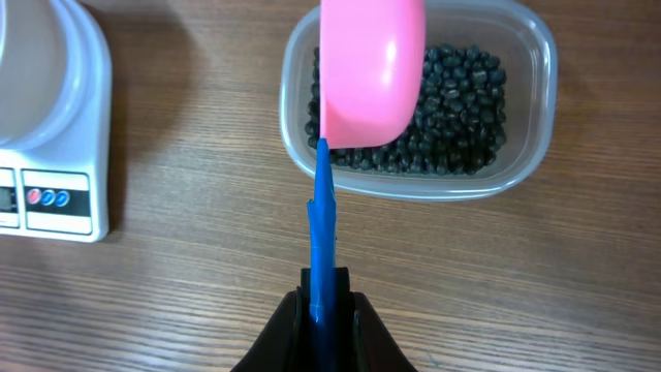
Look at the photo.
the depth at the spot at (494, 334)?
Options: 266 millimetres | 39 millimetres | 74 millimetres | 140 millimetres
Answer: 266 millimetres
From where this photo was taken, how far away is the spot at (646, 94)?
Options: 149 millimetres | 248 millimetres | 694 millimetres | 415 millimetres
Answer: 248 millimetres
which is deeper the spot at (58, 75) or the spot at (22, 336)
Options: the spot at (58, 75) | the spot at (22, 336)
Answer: the spot at (22, 336)
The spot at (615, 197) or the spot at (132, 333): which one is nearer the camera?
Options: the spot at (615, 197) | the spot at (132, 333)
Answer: the spot at (615, 197)
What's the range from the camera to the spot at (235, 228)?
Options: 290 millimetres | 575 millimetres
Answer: 290 millimetres
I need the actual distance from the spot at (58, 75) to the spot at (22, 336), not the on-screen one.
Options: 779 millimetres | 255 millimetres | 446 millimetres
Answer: 255 millimetres
